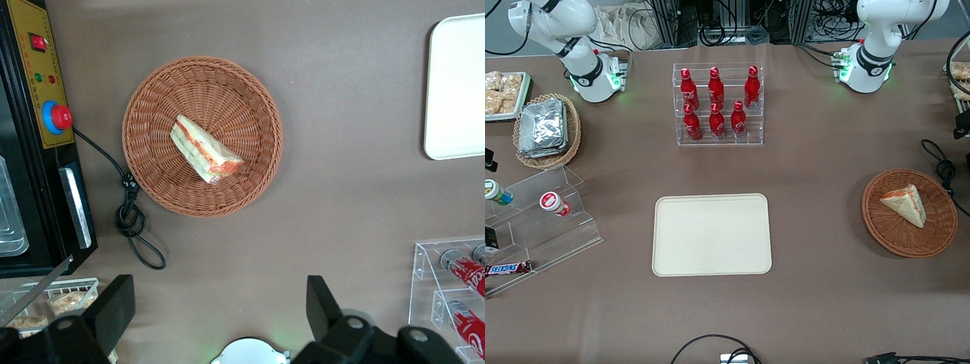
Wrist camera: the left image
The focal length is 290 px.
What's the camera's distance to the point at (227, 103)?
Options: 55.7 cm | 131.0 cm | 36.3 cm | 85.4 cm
55.7 cm
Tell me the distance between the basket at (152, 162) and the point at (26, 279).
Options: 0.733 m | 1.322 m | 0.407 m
0.407 m
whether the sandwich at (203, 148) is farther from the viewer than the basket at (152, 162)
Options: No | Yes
No
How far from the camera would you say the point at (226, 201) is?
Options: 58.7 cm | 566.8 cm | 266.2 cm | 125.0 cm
58.7 cm
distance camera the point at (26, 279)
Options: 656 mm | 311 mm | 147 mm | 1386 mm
656 mm
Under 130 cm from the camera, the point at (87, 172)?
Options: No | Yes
Yes
